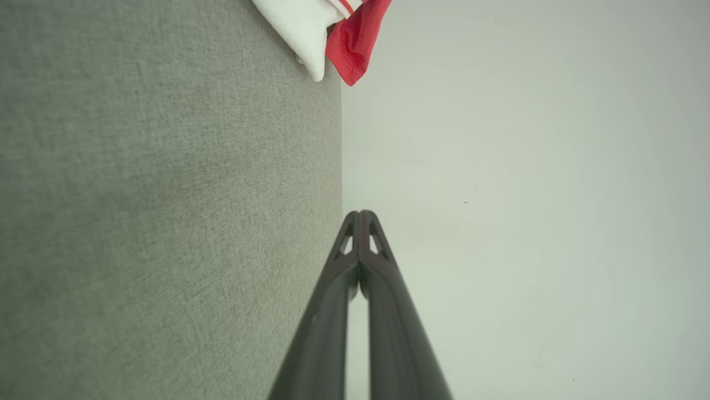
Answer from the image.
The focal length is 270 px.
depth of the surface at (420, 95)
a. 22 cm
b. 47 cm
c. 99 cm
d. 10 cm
b
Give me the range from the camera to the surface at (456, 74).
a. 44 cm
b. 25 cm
a
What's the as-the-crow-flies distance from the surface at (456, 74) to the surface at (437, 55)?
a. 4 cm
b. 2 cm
a
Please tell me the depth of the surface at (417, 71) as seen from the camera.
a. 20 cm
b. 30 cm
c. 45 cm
c
